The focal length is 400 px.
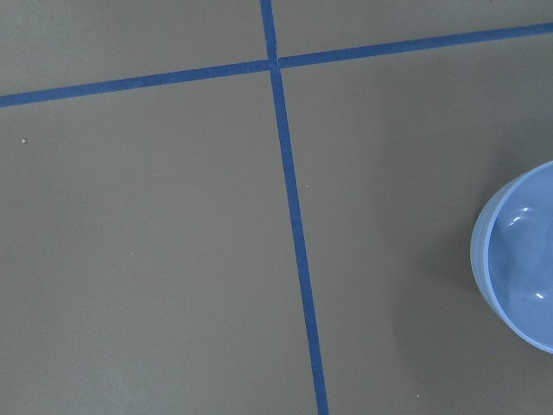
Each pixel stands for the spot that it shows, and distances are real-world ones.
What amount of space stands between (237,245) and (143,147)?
0.122m

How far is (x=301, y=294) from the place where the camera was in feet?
1.197

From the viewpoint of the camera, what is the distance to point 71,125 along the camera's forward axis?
36.0cm

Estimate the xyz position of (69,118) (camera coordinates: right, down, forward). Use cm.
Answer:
(-18.6, -8.2, 36.0)

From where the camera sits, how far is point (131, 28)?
0.360m

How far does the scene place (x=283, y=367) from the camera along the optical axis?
14.35 inches

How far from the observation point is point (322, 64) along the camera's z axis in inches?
14.31

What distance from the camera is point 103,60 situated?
0.360 metres

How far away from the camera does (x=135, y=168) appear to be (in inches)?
14.24

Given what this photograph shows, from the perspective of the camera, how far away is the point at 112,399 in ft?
1.187

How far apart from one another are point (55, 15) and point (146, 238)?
0.216 metres

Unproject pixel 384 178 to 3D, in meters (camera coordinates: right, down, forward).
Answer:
(0.097, -0.029, 0.365)

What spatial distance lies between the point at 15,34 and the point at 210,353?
337 millimetres

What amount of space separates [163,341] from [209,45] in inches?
10.65

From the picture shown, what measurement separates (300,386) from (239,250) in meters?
0.135

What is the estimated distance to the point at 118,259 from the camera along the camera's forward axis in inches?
14.25

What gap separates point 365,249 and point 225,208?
0.132 meters

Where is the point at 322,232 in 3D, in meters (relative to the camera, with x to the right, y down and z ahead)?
(0.042, 0.020, 0.365)
